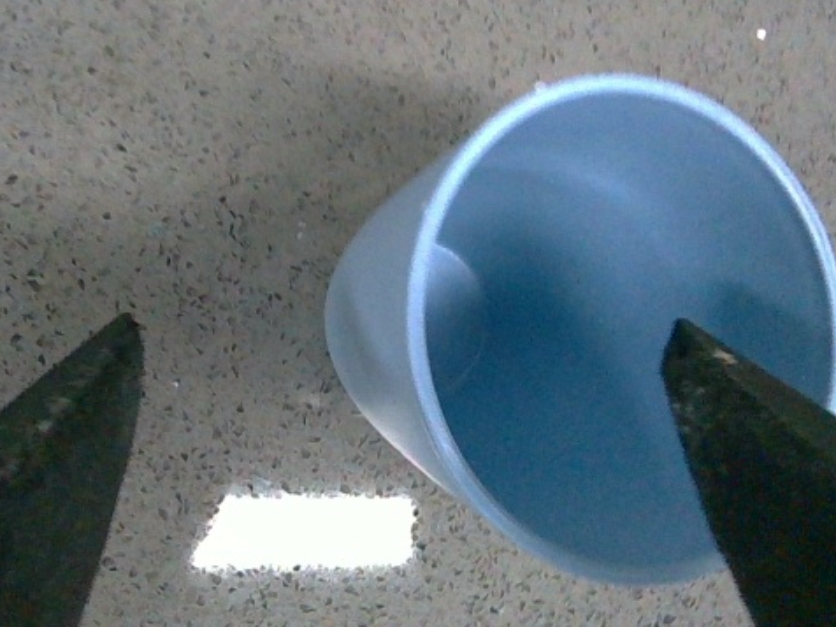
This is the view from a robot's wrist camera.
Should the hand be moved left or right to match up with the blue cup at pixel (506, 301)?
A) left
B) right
B)
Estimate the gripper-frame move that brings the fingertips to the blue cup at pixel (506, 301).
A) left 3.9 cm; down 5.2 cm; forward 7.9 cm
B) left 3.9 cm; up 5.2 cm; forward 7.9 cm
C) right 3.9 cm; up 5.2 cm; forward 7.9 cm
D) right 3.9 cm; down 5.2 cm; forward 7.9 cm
D)
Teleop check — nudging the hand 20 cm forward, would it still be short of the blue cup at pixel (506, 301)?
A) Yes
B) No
B)
